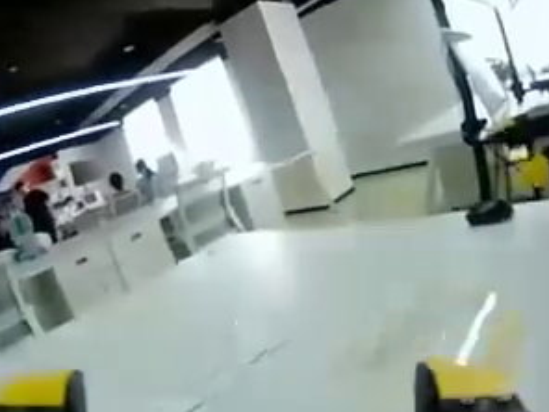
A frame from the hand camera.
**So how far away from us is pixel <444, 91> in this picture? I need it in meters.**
4.503 meters

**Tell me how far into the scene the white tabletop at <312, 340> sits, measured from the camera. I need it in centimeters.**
52.2 centimeters

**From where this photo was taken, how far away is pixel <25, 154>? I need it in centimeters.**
557.2 centimeters

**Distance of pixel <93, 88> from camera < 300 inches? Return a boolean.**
true

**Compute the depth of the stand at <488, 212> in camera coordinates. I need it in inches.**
27.0 inches

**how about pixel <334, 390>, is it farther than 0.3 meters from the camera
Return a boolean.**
true

